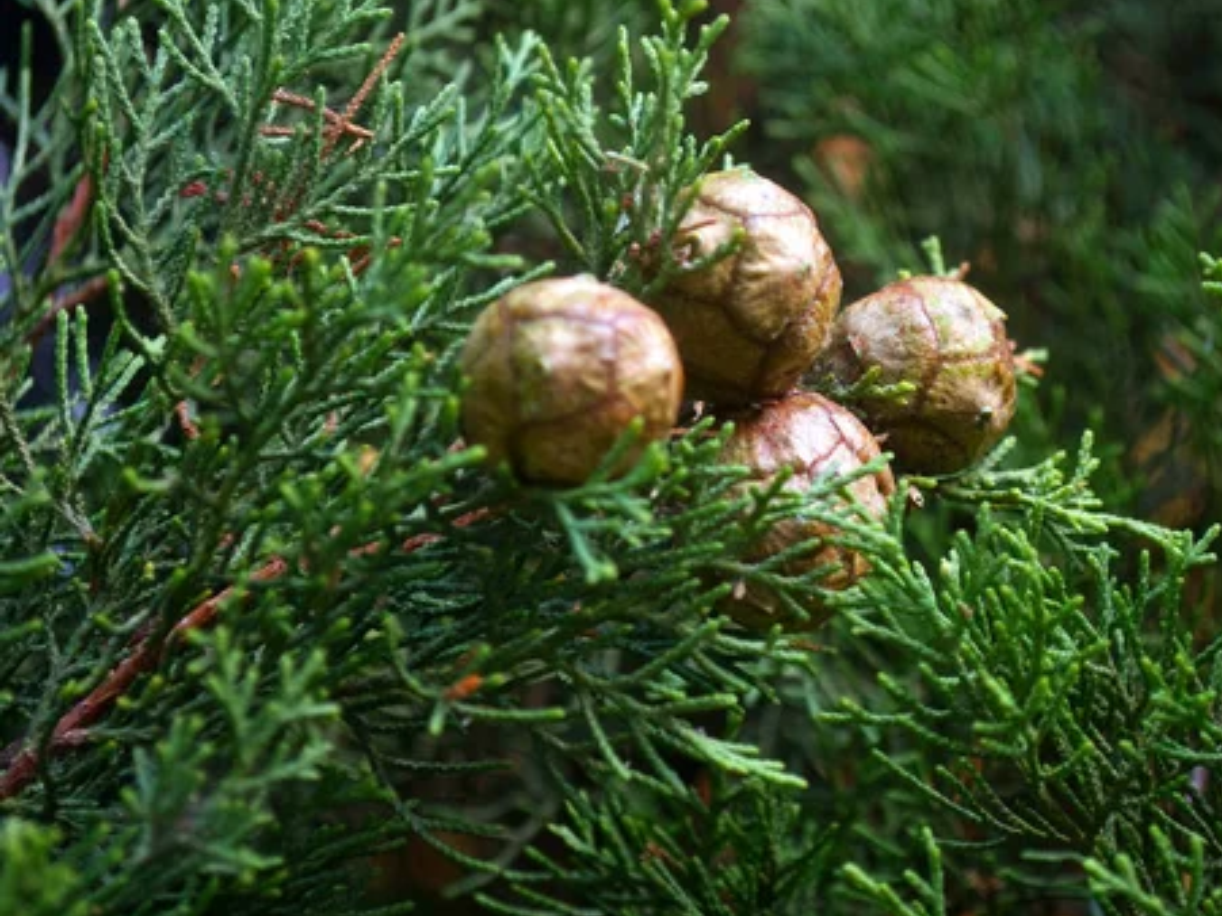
Q: Looking at the picture, what's the actual width of the cluster of cones, in centimetres? Roughly is fine. Tell me briefly.
A: Best guess: 7 cm.
Q: For my lab report, what is the width of the cypress cone at [749, 291], in centimetres? Roughly is fine. Tell me briefly.
A: It's about 3 cm across.
Q: Please tell me the depth of the cluster of cones as seen from the camera. (in centimetres) Roughly is fine. Tell me briefly.
A: The cluster of cones sits about 30 cm away.
